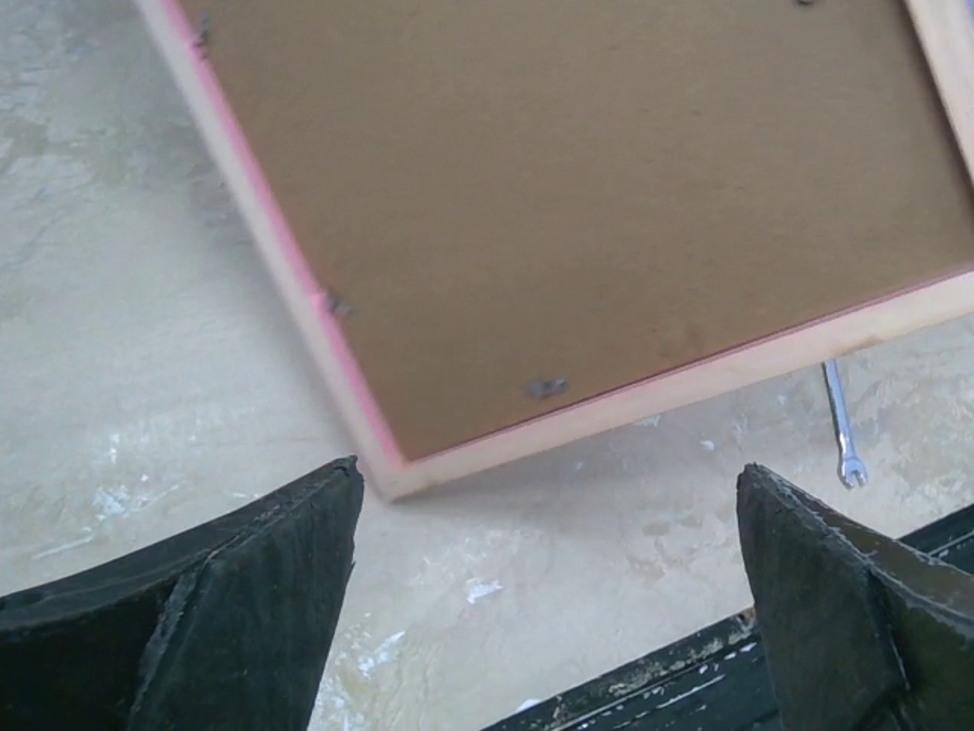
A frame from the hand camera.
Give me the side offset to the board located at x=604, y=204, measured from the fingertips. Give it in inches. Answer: right: 0.7
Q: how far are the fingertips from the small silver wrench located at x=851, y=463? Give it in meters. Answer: 0.394
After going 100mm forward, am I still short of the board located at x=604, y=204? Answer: yep
